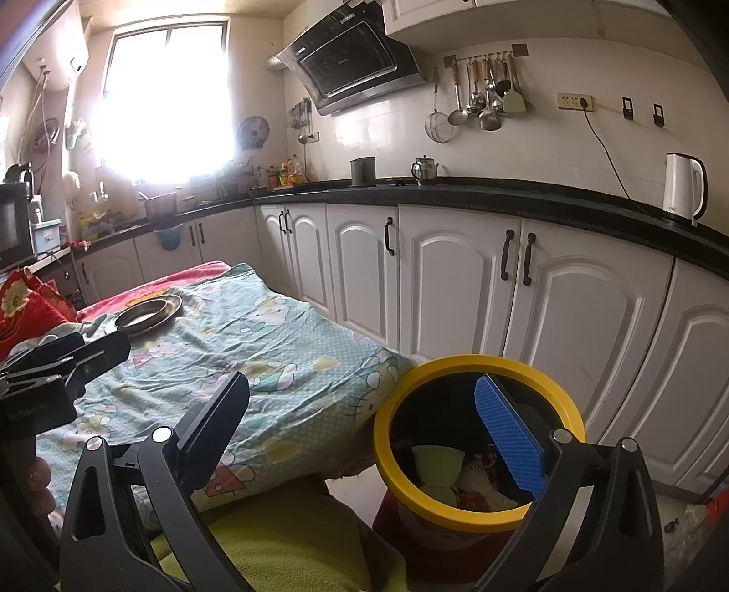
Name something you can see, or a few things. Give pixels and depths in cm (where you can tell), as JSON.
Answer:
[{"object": "red cushion", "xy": [27, 309]}, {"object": "yellow-rimmed trash bin", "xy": [474, 361], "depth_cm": 40.0}, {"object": "cloth-covered table", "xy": [292, 345], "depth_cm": 39.0}, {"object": "white kettle", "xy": [683, 187]}]

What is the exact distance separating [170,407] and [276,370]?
0.494 ft

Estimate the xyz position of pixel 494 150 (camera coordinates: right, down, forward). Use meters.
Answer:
(0.585, -0.659, 1.014)

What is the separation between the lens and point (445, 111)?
3.602ft

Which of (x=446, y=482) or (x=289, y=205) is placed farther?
(x=289, y=205)

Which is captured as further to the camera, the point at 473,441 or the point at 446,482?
the point at 473,441

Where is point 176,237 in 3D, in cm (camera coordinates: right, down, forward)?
(-109.7, -36.3, 135.9)

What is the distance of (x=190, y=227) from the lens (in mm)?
1448

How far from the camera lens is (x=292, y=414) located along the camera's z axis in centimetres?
26.1

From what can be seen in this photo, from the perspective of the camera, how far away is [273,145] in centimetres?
210.5

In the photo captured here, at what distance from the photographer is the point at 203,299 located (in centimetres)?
53.7

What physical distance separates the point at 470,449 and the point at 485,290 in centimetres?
42.9

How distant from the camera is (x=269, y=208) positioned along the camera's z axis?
1.55m

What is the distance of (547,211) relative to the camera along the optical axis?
1.610 ft

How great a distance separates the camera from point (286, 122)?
82.70 inches

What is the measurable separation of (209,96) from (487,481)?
2.79 metres

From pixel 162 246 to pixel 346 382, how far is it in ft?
5.30

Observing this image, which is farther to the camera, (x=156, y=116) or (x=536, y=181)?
(x=156, y=116)
